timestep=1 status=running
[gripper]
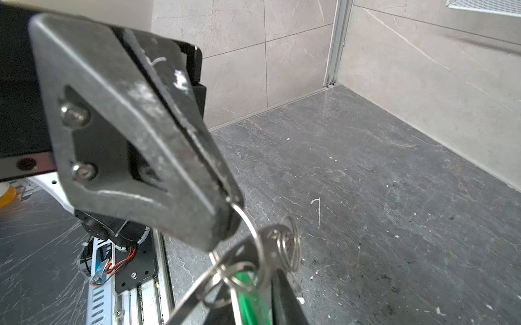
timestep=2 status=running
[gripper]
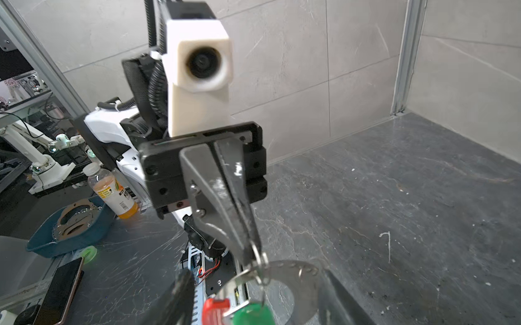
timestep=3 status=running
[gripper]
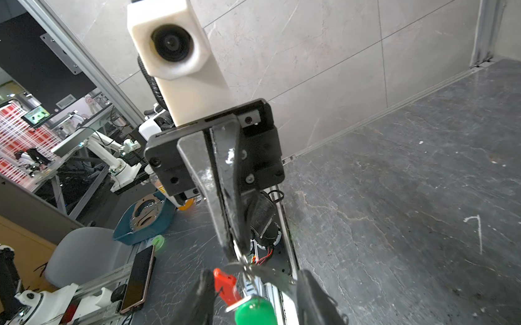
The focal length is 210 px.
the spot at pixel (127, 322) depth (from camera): 21 inches.
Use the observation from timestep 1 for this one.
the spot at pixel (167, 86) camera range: 3 inches.
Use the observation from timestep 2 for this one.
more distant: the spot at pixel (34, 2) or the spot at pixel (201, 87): The spot at pixel (34, 2).
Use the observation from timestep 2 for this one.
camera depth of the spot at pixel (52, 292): 21 inches.
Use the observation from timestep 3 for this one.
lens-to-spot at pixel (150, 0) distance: 4 inches.
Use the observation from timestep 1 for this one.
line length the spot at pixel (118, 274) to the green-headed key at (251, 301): 17 inches.
